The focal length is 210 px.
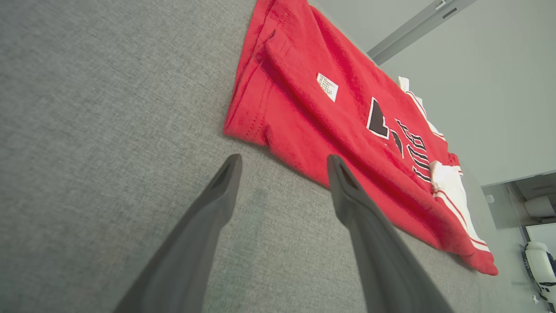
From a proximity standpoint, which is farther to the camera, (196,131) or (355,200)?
(196,131)

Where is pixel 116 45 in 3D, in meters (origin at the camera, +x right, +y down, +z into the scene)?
(-0.090, -0.058, 0.114)

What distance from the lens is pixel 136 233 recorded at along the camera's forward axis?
9.6cm

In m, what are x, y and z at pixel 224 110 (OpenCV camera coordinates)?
(-0.035, -0.026, 0.139)

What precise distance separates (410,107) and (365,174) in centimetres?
20.5

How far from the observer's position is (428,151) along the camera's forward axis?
1.054 ft

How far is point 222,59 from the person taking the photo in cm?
15.1

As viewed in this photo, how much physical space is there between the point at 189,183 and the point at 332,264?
11.5 centimetres

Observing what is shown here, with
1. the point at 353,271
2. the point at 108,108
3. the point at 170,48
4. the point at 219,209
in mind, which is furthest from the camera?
the point at 353,271

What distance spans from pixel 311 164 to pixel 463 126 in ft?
3.183

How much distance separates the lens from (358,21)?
1.984 ft

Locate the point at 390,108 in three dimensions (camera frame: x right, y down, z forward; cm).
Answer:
(15.7, -5.7, 29.5)

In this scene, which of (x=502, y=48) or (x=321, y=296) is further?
(x=502, y=48)

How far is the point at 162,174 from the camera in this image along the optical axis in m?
0.109

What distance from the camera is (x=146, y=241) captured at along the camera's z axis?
9.8 centimetres

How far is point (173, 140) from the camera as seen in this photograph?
117 mm

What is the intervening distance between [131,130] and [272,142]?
7.9 centimetres

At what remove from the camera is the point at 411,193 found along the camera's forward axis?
0.201 m

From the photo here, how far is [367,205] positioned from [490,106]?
982 millimetres

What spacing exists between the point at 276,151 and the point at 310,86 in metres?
0.063

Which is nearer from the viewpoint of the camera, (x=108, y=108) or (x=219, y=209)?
(x=219, y=209)

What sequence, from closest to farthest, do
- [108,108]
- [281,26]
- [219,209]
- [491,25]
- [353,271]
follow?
[219,209], [108,108], [353,271], [281,26], [491,25]

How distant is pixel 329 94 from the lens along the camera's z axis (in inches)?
8.16
